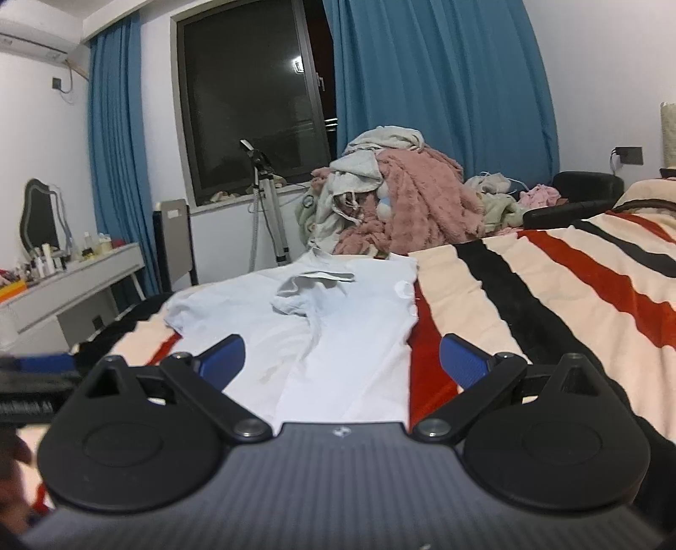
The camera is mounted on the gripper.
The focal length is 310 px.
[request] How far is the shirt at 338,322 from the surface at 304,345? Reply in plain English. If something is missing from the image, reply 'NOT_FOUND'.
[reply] The distance of the shirt at 338,322 from the surface at 304,345 is about 3.1 inches.
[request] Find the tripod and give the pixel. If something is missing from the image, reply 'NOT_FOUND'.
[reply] 266,212
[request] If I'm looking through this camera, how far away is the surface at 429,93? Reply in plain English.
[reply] The picture puts the surface at 429,93 at a depth of 62.9 inches.
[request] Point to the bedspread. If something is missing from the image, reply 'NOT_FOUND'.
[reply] 549,288
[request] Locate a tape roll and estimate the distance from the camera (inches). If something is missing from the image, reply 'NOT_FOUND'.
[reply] NOT_FOUND
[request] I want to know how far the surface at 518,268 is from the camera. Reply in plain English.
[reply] In camera coordinates, the surface at 518,268 has a depth of 23.2 inches.
